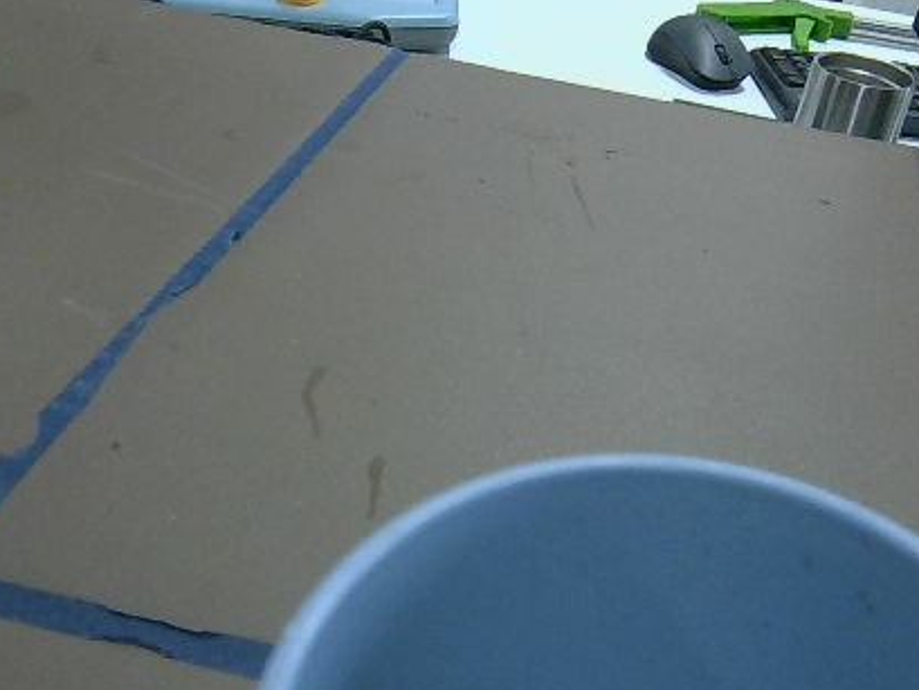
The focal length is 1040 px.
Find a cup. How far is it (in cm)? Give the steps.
Position in the image: (854, 93)
Edges: (805, 84), (908, 107)
Apparent size = sqrt((908 - 805)^2 + (107 - 84)^2) = 106 px
Physical size ≈ 5.6 cm
Depth = focal length * physical size / apparent size = 1040 * 5.6 / 106 = 54.9 cm
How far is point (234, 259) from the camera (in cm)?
36.9
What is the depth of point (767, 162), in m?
0.50
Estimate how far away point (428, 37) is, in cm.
82.3
